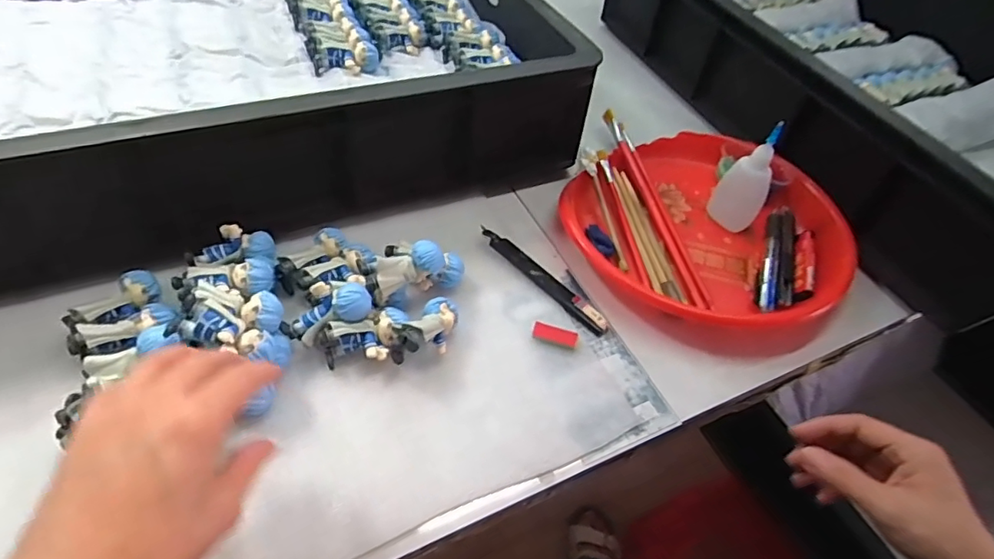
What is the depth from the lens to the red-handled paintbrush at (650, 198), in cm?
52.3
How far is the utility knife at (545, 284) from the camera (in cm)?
45.6
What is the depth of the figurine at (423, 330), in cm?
39.3
